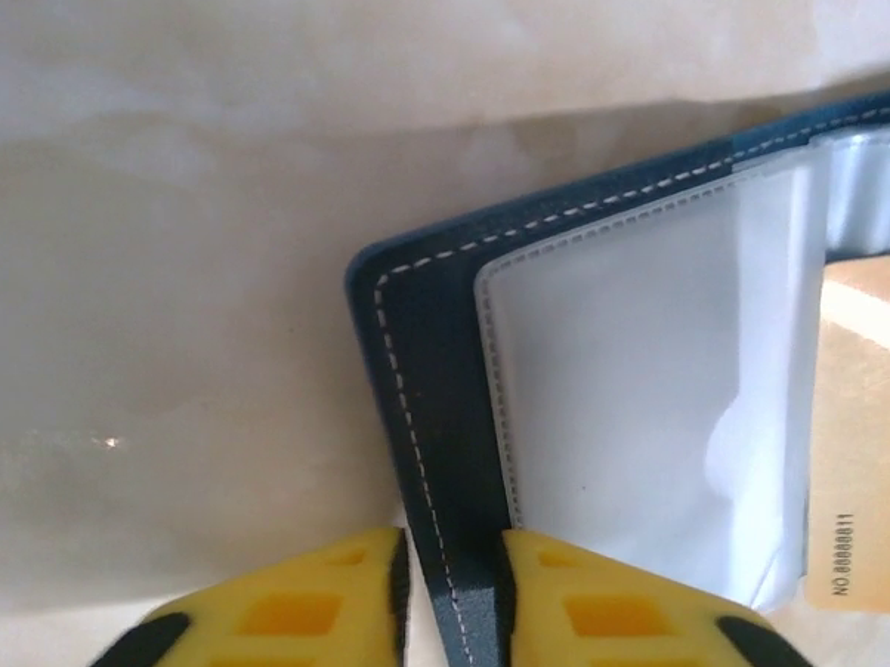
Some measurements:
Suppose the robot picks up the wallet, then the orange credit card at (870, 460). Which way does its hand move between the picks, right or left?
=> right
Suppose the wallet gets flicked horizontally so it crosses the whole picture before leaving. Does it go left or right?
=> left
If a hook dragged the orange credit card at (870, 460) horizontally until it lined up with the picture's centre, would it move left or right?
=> left
